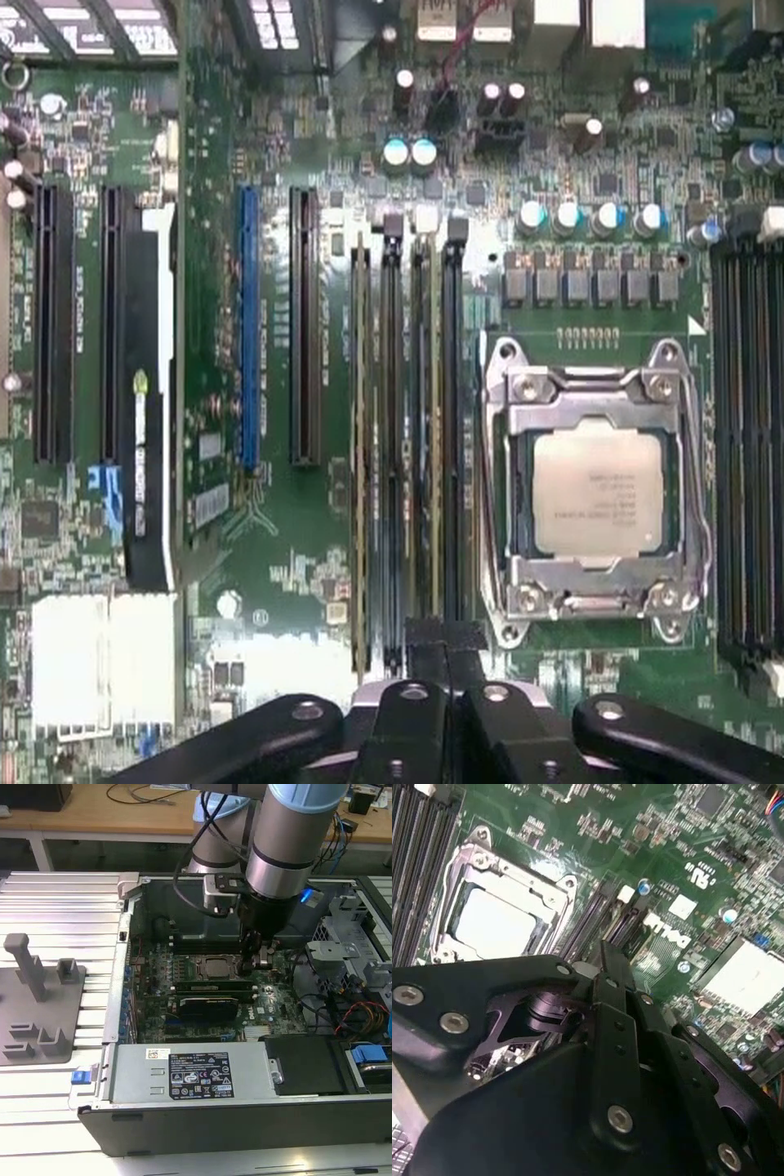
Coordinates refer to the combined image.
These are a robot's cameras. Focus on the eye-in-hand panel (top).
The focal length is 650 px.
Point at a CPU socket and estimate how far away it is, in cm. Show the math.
Location: (601, 492)
Edge pixels: (591, 368), (596, 618)
Apparent span = sqrt((596 - 591)**2 + (618 - 368)**2) = 250 px
True span ~ 8.3 cm
Distance = focal length * true span / apparent span = 650 * 8.3 / 250 = 21.6 cm
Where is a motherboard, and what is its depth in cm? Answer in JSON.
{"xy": [290, 572], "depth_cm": 21.3}
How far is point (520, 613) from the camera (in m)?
0.213
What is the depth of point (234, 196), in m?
0.195
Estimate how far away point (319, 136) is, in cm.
21.8
